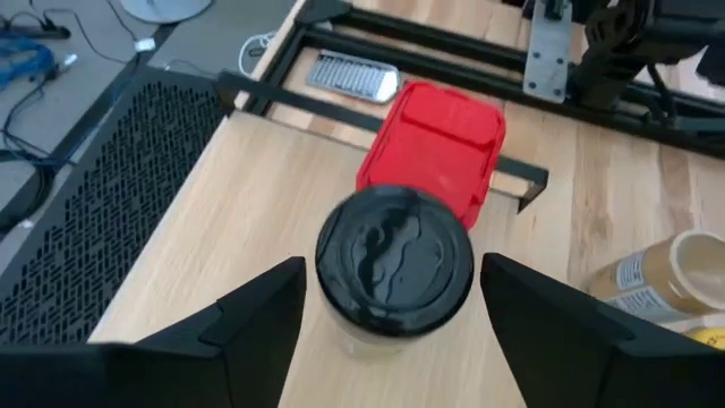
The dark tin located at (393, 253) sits 4.0 in from the camera.
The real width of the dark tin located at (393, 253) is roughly 1.7 in.
